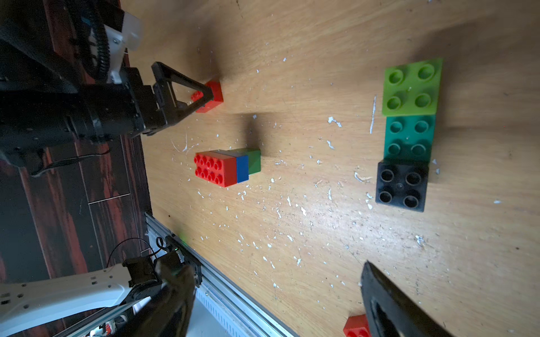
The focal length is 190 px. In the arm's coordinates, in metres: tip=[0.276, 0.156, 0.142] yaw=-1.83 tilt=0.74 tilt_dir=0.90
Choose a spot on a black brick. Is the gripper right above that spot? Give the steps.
Black brick: at (401, 187)
Spot straight below the gripper: (358, 199)
Gap right in the image ≈ 0.039 m
Gap up in the image ≈ 0.028 m
Image right, in the arm's axes = (cos(yaw), sin(yaw)) = (cos(-1.83), sin(-1.83)) = (-0.256, -0.967)
Image up, in the arm's axes = (-sin(yaw), cos(yaw)) = (0.967, -0.256)
Move = gap right × image right + gap up × image up = 0.039 × (-0.256, -0.967) + 0.028 × (0.967, -0.256) = (0.017, -0.045) m
New position = tip + move = (0.276, 0.156) + (0.017, -0.045) = (0.293, 0.111) m
Length of the move = √(0.017² + (-0.045)²) = 0.048 m
Lined up (within 0.02 m)? 0.048 ≥ 0.02, so no
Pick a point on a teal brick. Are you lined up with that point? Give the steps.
Teal brick: at (409, 138)
Spot straight below the gripper: (358, 199)
Gap right in the image ≈ 0.039 m
Gap up in the image ≈ 0.061 m
Image right, in the arm's axes = (cos(yaw), sin(yaw)) = (cos(-1.83), sin(-1.83)) = (-0.256, -0.967)
Image up, in the arm's axes = (-sin(yaw), cos(yaw)) = (0.967, -0.256)
Move = gap right × image right + gap up × image up = 0.039 × (-0.256, -0.967) + 0.061 × (0.967, -0.256) = (0.049, -0.053) m
New position = tip + move = (0.276, 0.156) + (0.049, -0.053) = (0.325, 0.103) m
Length of the move = √(0.049² + (-0.053)²) = 0.072 m
Lined up (within 0.02 m)? 0.072 ≥ 0.02, so no
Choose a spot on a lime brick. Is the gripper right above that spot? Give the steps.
Lime brick: at (412, 87)
Spot straight below the gripper: (358, 199)
Gap right in the image ≈ 0.039 m
Gap up in the image ≈ 0.092 m
Image right, in the arm's axes = (cos(yaw), sin(yaw)) = (cos(-1.83), sin(-1.83)) = (-0.256, -0.967)
Image up, in the arm's axes = (-sin(yaw), cos(yaw)) = (0.967, -0.256)
Move = gap right × image right + gap up × image up = 0.039 × (-0.256, -0.967) + 0.092 × (0.967, -0.256) = (0.079, -0.061) m
New position = tip + move = (0.276, 0.156) + (0.079, -0.061) = (0.355, 0.095) m
Length of the move = √(0.079² + (-0.061)²) = 0.100 m
Lined up (within 0.02 m)? 0.100 ≥ 0.02, so no
